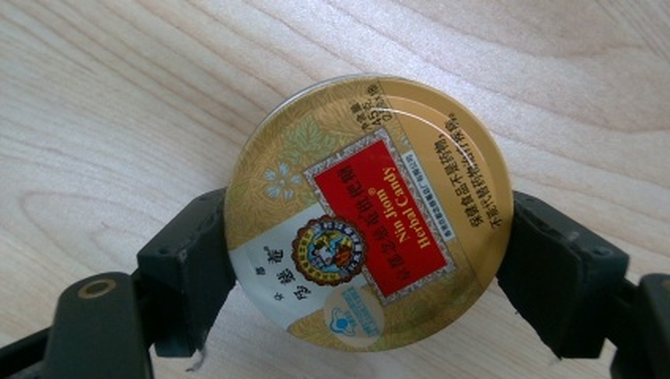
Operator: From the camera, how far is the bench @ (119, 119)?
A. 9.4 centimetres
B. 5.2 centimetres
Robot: A
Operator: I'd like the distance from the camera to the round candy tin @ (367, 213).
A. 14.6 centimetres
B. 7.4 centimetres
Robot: B
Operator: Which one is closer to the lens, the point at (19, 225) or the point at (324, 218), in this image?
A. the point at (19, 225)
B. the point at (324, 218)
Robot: B
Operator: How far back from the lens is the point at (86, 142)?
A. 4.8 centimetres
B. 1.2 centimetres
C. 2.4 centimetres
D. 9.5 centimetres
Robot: D
